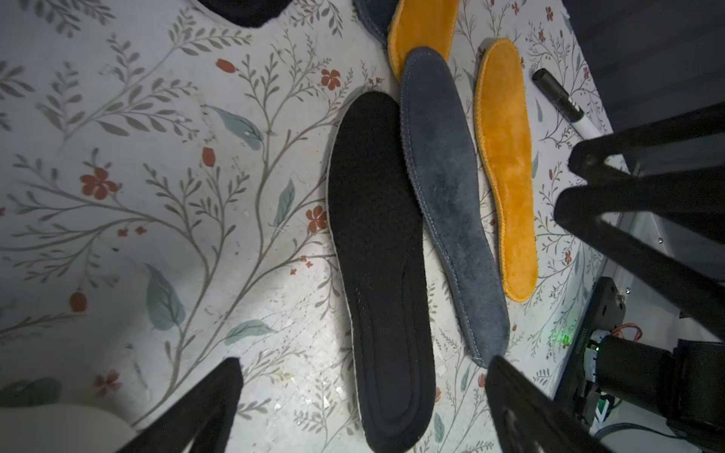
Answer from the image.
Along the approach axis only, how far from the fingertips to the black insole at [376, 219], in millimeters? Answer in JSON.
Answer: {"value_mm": 102}
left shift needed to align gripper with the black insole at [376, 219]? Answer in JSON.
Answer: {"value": false}
